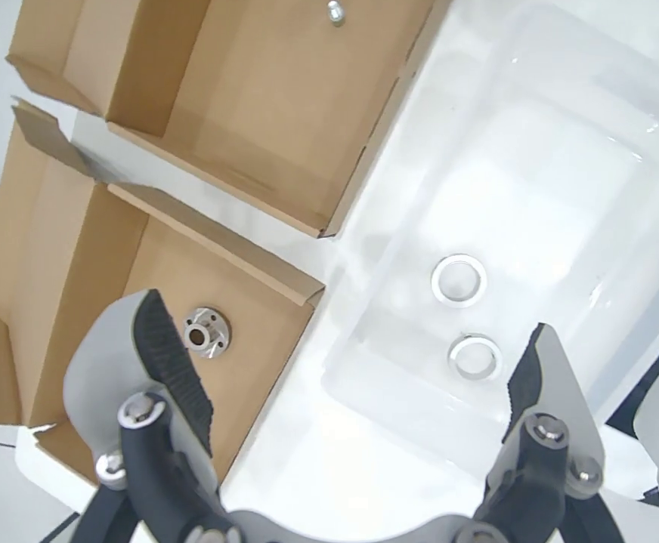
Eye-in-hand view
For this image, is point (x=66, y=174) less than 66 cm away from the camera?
Yep.
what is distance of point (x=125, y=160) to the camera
39.7 cm.
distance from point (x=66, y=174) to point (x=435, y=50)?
37.6 cm.
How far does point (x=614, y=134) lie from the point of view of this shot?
29.1 cm.
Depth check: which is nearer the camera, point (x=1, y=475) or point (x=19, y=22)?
Point (x=19, y=22).
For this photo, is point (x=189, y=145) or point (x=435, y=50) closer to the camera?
Point (x=435, y=50).
